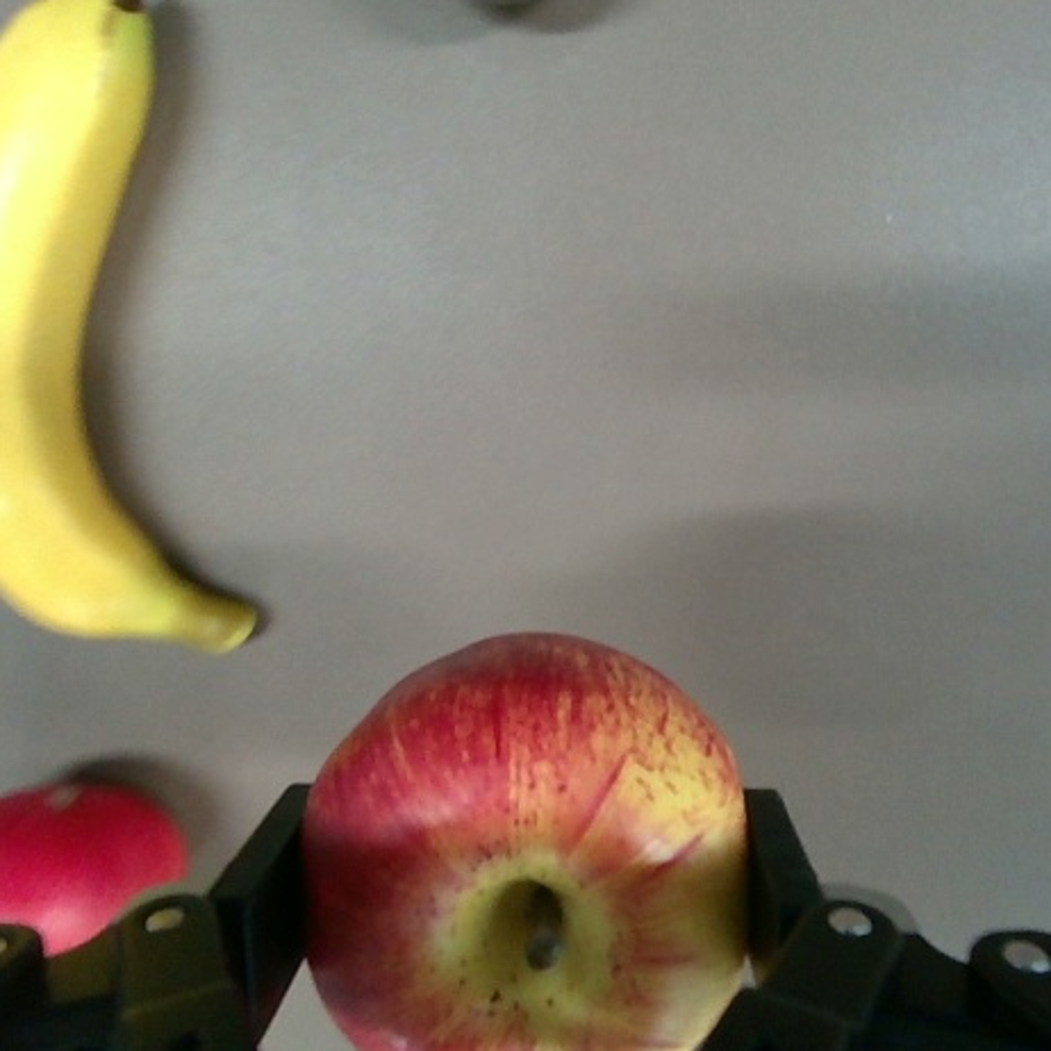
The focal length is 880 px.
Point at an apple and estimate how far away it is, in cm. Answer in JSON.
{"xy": [526, 824], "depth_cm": 12.3}
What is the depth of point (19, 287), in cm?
23.7
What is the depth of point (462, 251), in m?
0.265
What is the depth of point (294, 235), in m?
0.265
